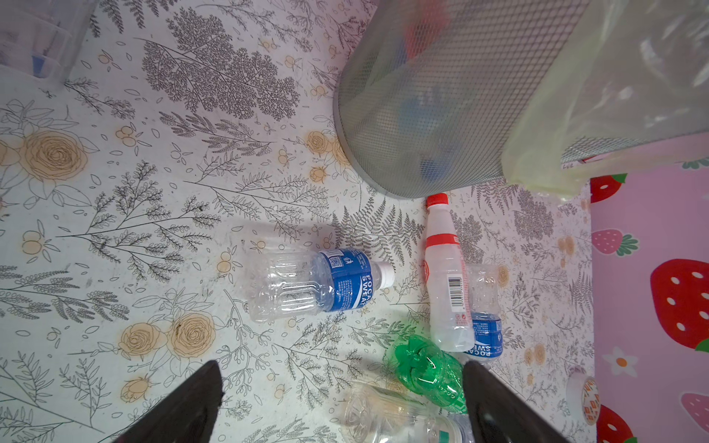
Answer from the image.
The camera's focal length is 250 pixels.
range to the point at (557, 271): 56.0cm
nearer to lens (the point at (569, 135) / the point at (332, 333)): the point at (569, 135)
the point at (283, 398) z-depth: 27.3cm
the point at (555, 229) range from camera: 57.1cm
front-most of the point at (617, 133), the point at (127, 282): the point at (617, 133)
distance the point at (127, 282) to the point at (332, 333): 21.0cm
